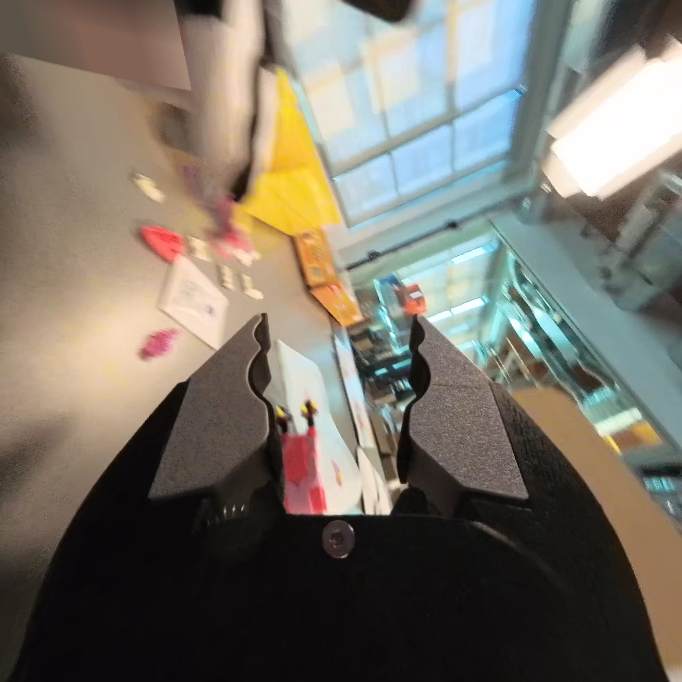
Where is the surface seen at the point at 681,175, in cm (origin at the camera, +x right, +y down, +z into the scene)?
(223.7, -108.7, 188.0)

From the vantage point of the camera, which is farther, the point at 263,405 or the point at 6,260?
the point at 6,260

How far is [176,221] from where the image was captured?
0.717 ft

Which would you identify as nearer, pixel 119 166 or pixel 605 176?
pixel 119 166

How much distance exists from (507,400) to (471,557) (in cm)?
4.9

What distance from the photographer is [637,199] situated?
2.494m

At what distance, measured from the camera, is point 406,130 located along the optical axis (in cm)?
291.1

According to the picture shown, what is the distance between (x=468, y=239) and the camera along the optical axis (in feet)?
12.355

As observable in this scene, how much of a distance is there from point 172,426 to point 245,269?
0.857ft

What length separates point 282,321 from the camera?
35.9 cm

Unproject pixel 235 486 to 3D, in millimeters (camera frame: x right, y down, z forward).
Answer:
(-24, 33, 65)

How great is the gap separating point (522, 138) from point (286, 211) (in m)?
4.004

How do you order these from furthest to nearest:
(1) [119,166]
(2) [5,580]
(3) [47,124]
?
(1) [119,166] → (3) [47,124] → (2) [5,580]

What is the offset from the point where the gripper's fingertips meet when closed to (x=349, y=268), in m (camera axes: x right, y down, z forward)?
(0.034, -0.279, 0.994)

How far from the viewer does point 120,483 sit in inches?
2.48

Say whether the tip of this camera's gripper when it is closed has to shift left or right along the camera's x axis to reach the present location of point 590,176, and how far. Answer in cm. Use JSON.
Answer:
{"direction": "right", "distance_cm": 77.2}

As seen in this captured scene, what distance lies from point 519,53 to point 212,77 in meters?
3.914

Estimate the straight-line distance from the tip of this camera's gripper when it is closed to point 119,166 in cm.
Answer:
17.3

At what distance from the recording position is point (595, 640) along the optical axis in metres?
0.041

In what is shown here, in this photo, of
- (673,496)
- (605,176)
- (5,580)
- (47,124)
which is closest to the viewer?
(5,580)

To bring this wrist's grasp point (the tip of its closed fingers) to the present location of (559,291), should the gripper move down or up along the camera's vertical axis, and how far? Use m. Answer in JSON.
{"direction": "up", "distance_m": 0.483}

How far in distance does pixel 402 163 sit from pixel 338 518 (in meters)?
3.794

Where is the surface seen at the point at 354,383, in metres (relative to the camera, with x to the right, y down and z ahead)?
(0.030, 0.094, 0.642)

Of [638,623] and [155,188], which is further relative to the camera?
[155,188]

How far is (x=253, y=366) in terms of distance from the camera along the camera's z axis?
0.098 meters

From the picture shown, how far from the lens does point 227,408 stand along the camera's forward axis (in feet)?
0.266

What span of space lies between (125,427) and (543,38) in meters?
3.986
